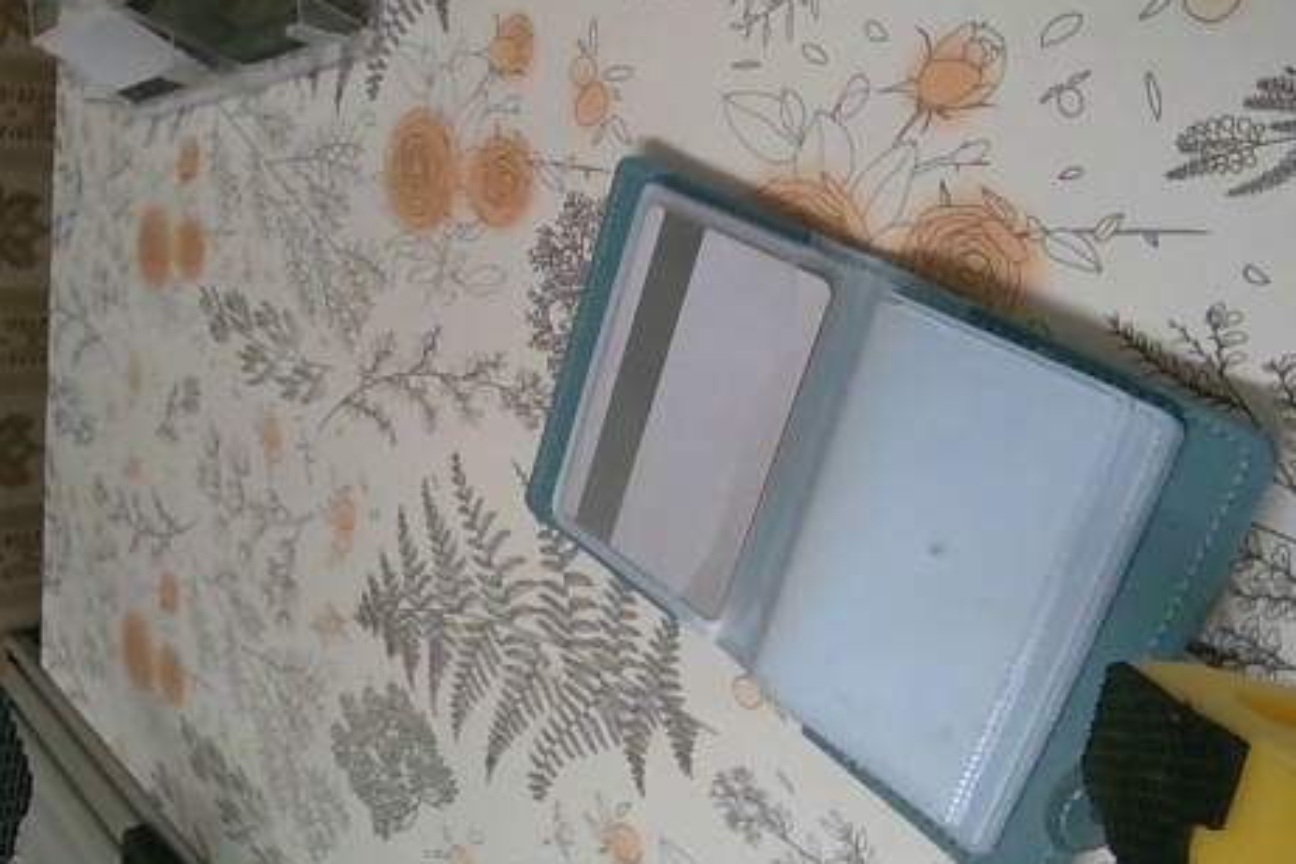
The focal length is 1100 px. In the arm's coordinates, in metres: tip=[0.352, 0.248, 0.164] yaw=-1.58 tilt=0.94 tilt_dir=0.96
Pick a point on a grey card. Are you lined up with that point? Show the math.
Grey card: at (688, 433)
Spot straight below the gripper: (1163, 525)
Offset right in the picture ≈ -0.104 m
Offset up in the picture ≈ 0.012 m
Picture right, in the arm's axes = (cos(yaw), sin(yaw)) = (cos(-1.58), sin(-1.58)) = (-0.009, -1.000)
Picture up, in the arm's axes = (-sin(yaw), cos(yaw)) = (1.000, -0.009)
Move = offset right × picture right + offset up × picture up = -0.104 × (-0.009, -1.000) + 0.012 × (1.000, -0.009) = (0.013, 0.104) m
Goal = tip + move = (0.352, 0.248) + (0.013, 0.104) = (0.365, 0.352) m
Distance to move = √(0.013² + 0.104²) = 0.105 m
Lined up (within 0.02 m)? 0.105 ≥ 0.02, so no
